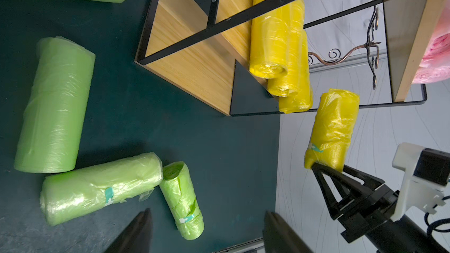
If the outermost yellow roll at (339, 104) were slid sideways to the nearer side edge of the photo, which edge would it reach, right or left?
right
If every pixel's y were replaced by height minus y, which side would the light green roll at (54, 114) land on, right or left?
left
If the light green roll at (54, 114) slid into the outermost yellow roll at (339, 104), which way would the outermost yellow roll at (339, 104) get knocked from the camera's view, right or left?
right
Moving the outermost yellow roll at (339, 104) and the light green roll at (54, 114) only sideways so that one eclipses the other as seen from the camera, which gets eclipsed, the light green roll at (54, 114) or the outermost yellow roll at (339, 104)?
the outermost yellow roll
